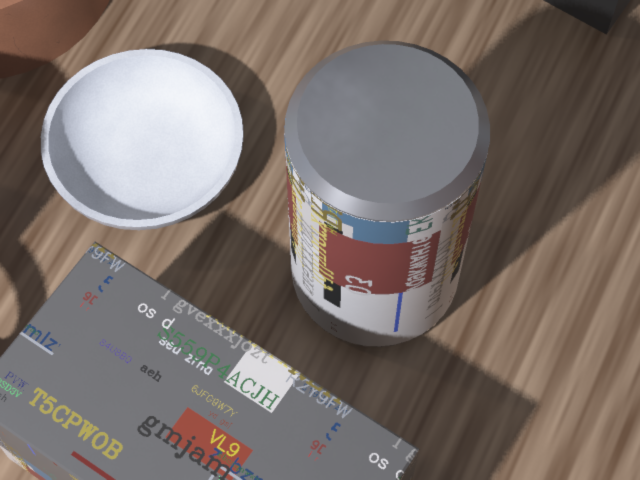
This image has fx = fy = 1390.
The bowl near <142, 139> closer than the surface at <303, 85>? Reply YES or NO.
NO
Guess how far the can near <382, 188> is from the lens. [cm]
about 43.1cm
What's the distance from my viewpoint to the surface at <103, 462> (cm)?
about 44.7cm
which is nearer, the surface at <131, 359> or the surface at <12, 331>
the surface at <131, 359>
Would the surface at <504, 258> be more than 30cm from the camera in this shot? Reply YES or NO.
YES
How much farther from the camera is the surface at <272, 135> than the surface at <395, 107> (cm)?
about 13.5cm
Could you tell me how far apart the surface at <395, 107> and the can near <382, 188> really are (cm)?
about 2.9cm
